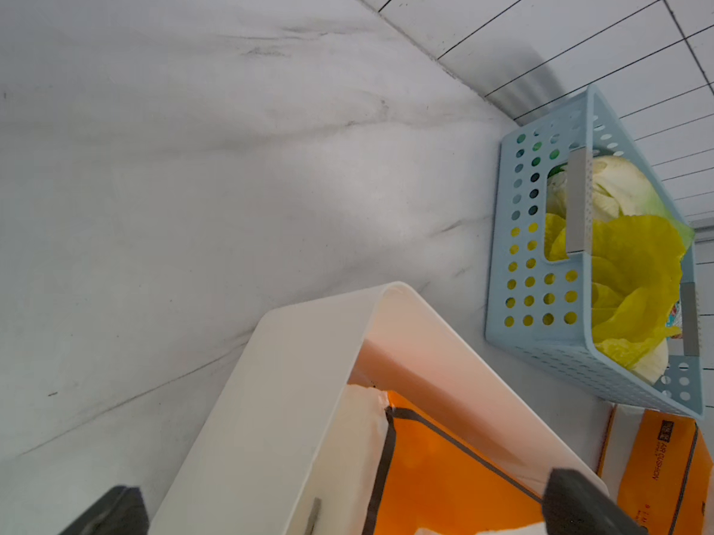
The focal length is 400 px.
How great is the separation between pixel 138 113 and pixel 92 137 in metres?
0.025

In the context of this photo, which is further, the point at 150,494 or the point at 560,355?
the point at 560,355

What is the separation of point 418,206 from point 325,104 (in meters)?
0.102

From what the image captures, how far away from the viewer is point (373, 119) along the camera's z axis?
29.8 cm

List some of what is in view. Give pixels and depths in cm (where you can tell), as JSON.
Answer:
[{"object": "blue perforated basket", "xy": [535, 297], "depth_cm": 32.2}, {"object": "orange tissue pack", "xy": [441, 489]}, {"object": "tissue box", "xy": [268, 408]}, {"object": "worktop", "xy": [38, 190], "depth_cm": 15.4}]

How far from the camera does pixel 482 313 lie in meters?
0.356

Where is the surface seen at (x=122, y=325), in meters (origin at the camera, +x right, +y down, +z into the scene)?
(-0.104, 0.024, 0.169)

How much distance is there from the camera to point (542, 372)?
0.411 meters

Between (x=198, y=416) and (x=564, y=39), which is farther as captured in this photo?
(x=564, y=39)

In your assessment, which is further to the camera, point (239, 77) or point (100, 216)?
point (239, 77)

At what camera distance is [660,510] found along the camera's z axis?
401 mm

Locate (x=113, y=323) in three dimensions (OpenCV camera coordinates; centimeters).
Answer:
(-10.7, 2.3, 16.6)

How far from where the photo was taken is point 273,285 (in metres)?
0.223

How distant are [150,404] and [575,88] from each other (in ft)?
1.517

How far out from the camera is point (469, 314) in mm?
345

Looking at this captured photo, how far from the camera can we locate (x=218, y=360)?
196 millimetres

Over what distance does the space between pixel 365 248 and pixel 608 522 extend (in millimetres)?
208

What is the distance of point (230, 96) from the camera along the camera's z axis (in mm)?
220
